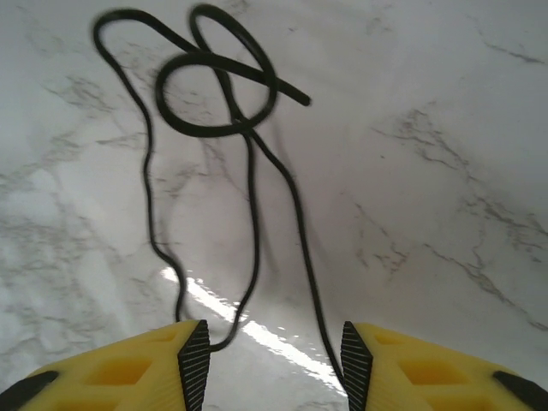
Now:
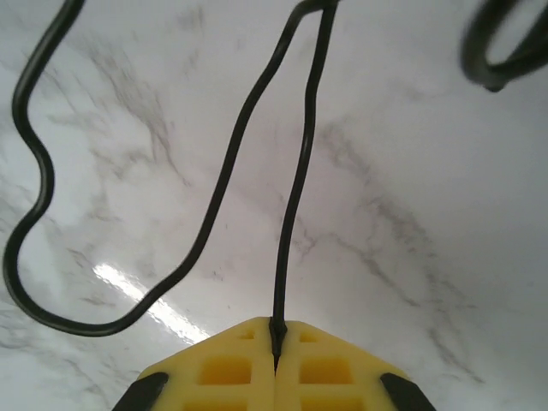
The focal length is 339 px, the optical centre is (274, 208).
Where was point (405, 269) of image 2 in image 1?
[528, 285]
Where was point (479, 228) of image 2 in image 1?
out of view
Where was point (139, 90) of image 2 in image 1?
[185, 99]
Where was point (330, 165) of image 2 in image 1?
[417, 162]
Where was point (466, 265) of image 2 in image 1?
out of view
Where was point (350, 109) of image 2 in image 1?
[438, 89]
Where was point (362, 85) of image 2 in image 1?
[451, 57]
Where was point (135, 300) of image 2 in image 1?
hidden
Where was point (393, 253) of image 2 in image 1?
[510, 265]
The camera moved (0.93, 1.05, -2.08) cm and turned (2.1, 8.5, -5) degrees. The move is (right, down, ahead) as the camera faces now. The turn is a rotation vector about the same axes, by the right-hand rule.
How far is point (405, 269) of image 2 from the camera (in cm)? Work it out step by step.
Same point in image 1: (528, 285)
Lens distortion: small
With the camera's turn undone = (528, 285) rotated by (-2.1, -8.5, 5) degrees = (452, 309)
Shift in x = 452 − 405 = 47 px
Pixels from centre = 452 − 274 = 178 px
Depth = (focal length × move right − pixels from centre × move ahead) / shift = (339 × 0.93 − 178 × (-2.08)) / 47 = (315.27 − (-370.24)) / 47 = 685.51 / 47 = 14.6 cm
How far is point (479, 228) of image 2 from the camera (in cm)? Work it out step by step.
Same point in image 1: out of view, so can't triangulate
Depth ≈ 13.9 cm
